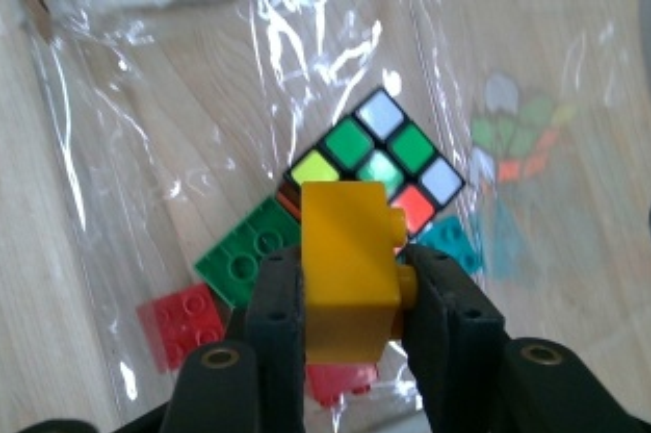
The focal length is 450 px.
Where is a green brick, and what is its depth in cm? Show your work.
Pixel: (265, 234)
Opposite edges: (215, 290), (288, 216)
Size in pixels = √((288 - 215)² + (290 - 216)²) = 104 px
True size ≈ 4.7 cm
Depth = focal length · true size / size in pixels = 450 · 4.7 / 104 = 20.3 cm
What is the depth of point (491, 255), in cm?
25.7
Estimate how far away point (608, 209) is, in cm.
27.9
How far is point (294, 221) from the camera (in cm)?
20.8
